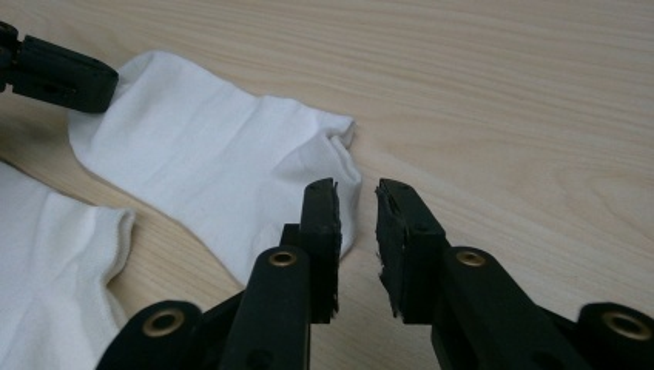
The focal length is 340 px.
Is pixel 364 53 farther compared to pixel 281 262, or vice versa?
pixel 364 53

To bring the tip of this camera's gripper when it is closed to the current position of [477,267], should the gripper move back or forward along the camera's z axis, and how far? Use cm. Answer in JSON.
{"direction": "back", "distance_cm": 4.5}

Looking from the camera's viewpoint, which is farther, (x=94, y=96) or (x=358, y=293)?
(x=94, y=96)

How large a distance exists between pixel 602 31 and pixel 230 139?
22.3 centimetres

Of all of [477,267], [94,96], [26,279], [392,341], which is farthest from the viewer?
[94,96]

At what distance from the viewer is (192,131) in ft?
0.578

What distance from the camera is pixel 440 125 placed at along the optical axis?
16.8cm

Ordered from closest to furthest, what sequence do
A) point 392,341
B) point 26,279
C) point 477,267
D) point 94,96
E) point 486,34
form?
point 477,267, point 392,341, point 26,279, point 94,96, point 486,34

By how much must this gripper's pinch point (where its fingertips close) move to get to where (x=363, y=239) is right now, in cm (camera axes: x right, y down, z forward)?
(0.6, 1.5, 2.1)

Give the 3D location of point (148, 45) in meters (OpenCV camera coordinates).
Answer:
(-0.123, -0.096, 0.230)

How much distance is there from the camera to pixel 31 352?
0.122 meters

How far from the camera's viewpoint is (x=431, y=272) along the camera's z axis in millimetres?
75

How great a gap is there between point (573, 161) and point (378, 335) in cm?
11.7

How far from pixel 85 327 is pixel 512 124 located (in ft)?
0.672

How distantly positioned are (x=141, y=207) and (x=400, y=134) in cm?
13.0

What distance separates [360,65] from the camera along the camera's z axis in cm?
19.9

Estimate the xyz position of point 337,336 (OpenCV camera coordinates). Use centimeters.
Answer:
(0.4, 5.4, 12.0)

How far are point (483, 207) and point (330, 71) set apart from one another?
114 mm

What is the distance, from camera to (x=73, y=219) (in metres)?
0.150

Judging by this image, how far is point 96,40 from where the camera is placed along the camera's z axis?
0.239 meters

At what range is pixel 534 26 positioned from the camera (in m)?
0.204

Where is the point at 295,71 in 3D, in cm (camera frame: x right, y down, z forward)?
(-1.9, -6.8, 20.1)

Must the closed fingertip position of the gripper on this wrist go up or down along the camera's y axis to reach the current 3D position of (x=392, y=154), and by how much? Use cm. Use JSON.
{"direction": "up", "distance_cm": 2.1}

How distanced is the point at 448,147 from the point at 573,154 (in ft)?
0.181

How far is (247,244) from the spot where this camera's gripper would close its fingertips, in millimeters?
46

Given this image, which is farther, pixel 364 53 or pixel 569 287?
pixel 364 53

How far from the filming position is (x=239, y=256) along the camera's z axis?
130 mm
